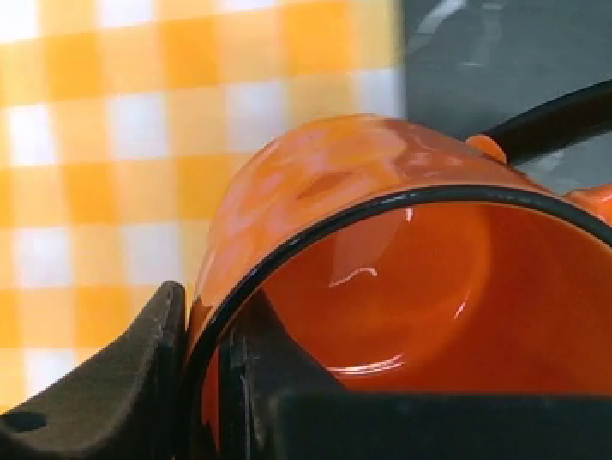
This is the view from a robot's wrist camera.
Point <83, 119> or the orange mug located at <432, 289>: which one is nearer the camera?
the orange mug located at <432, 289>
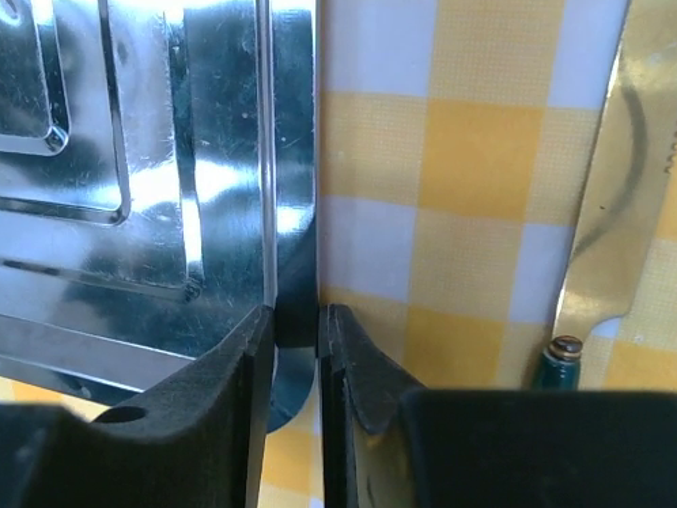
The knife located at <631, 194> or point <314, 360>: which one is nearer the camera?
the knife located at <631, 194>
